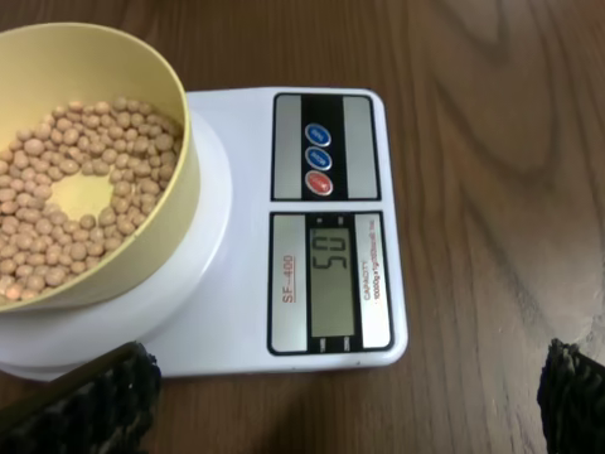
**Determine how far the end effector tips are from the bowl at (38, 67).**
about 19.2 centimetres

**gap between jaw tips and the scale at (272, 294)?**
about 9.8 centimetres

**How far are the tips of the gripper jaws from the display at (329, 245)?**
about 10.7 centimetres

